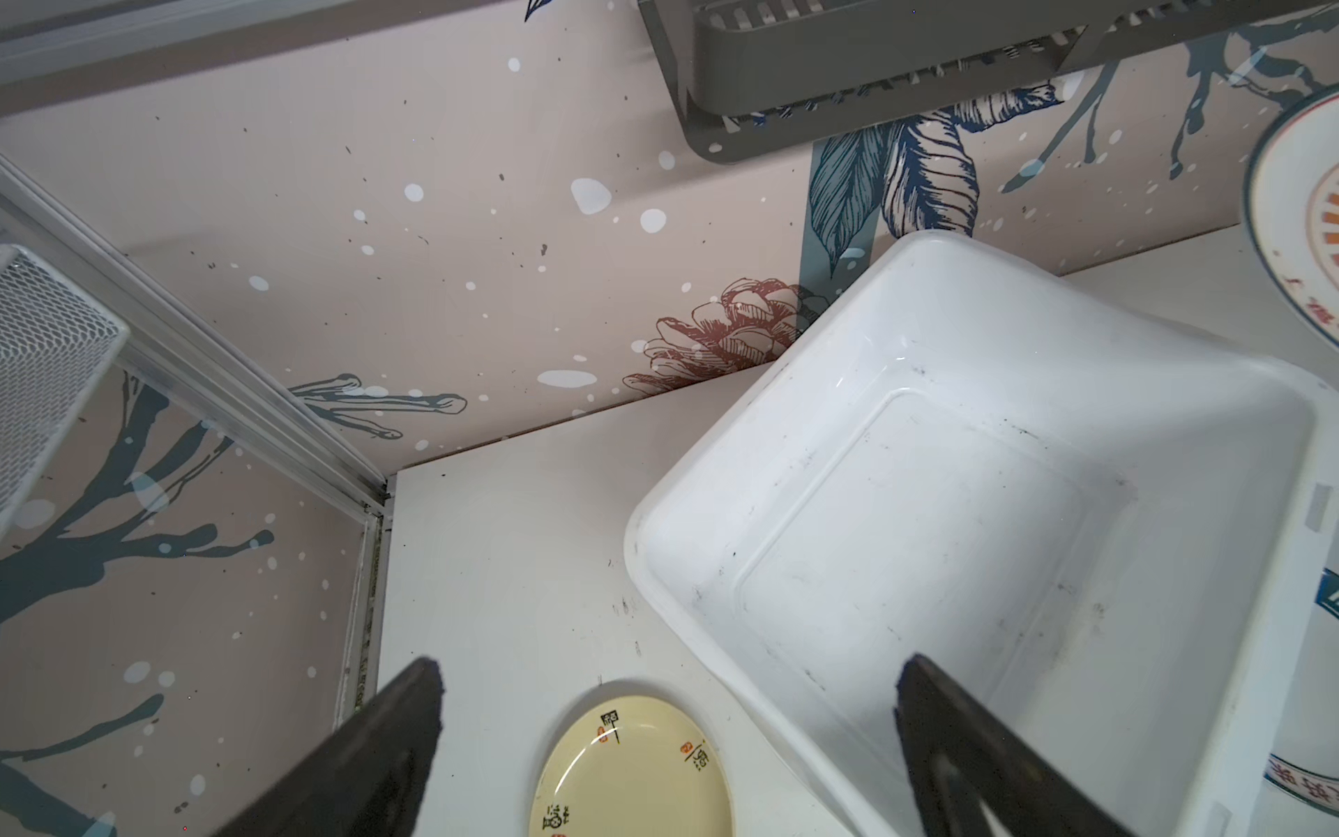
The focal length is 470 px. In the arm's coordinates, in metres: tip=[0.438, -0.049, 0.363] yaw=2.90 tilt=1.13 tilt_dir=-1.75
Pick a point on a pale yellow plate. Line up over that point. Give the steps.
Pale yellow plate: pixel (634, 780)
Going straight down, the gripper lands at: (716, 770)
Gap right in the image: about -0.064 m
Gap up in the image: about -0.004 m
Image right, in the arm's axes = (cos(yaw), sin(yaw)) = (cos(2.90), sin(2.90)) = (-0.971, 0.239)
Image up, in the arm's axes = (-sin(yaw), cos(yaw)) = (-0.239, -0.971)
Move = gap right * image right + gap up * image up = -0.064 * (-0.971, 0.239) + (-0.004) * (-0.239, -0.971) = (0.063, -0.011) m
Target = tip + move = (0.438, -0.049) + (0.063, -0.011) = (0.501, -0.060) m
Length of the move = sqrt(0.063^2 + (-0.011)^2) = 0.064 m
Lined up to begin with (within 0.02 m)? 0.064 >= 0.02, so no
